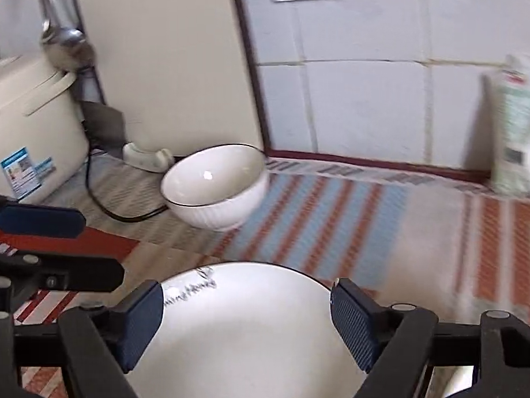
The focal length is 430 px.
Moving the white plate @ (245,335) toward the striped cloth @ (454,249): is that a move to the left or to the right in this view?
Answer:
Right
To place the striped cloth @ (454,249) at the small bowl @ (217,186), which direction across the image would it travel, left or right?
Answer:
Left
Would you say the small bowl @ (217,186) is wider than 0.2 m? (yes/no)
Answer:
No
